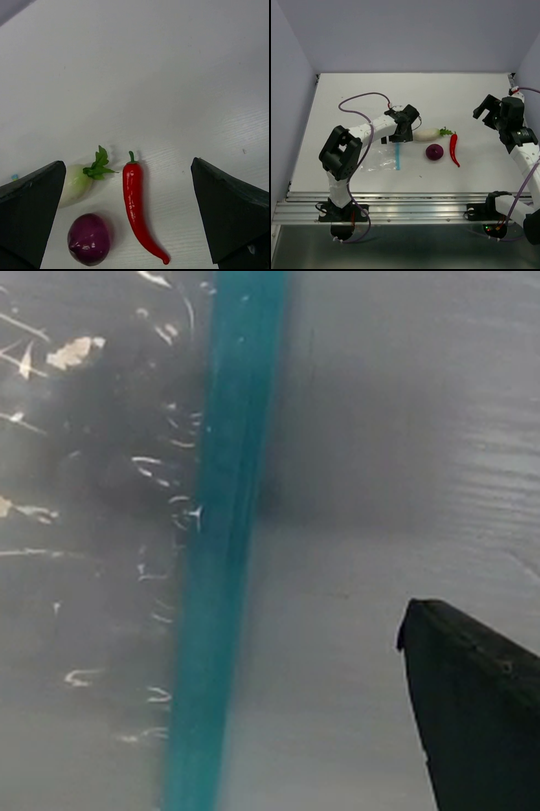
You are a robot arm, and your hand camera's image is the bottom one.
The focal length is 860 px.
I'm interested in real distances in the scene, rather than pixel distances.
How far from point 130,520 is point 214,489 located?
1.9 cm

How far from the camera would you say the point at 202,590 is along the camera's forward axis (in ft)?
0.614

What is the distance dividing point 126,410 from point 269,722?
0.266 feet

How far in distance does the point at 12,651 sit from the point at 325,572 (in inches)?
2.96

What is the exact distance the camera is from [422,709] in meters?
0.147

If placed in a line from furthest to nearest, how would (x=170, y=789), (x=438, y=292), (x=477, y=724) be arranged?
1. (x=170, y=789)
2. (x=438, y=292)
3. (x=477, y=724)

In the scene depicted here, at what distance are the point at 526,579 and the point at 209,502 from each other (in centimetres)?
6.8

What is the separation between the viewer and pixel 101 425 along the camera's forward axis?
0.560ft

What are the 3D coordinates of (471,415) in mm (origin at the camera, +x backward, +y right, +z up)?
(-167, 38, 24)

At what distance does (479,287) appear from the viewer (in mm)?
157

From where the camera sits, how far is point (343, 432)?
0.170 meters

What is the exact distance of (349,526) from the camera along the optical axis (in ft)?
0.587

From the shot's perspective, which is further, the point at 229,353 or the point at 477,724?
the point at 229,353

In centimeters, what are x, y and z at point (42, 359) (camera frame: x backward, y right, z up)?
(-16.5, -4.5, 3.6)

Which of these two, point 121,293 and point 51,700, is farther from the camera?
point 51,700

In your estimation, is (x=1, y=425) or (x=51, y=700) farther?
(x=51, y=700)

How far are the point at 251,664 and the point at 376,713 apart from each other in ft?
0.102

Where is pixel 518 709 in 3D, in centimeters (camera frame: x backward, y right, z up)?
(-10.2, 2.9, -1.9)

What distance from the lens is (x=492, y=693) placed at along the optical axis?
0.364ft

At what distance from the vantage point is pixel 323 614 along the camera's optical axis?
0.189 metres

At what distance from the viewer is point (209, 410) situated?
0.169 m

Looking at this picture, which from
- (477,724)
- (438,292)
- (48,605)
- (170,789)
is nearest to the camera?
(477,724)

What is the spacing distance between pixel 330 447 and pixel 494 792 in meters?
0.080
